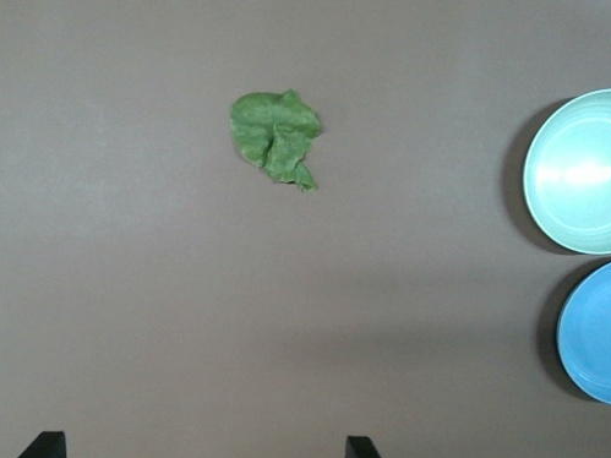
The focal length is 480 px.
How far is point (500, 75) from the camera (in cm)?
58.8
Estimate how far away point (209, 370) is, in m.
0.64
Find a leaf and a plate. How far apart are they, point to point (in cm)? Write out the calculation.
Leaf: at (274, 126), depth ≈ 58.2 cm
Plate: at (573, 167), depth ≈ 59.0 cm
Gap across the image ≈ 37.9 cm
Depth gap = 59.0 − 58.2 = 0.8 cm
Straight-line distance = √(gap across the image² + depth gap²) = √(37.9² + 0.8²) = 37.9 cm
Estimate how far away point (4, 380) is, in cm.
64.4
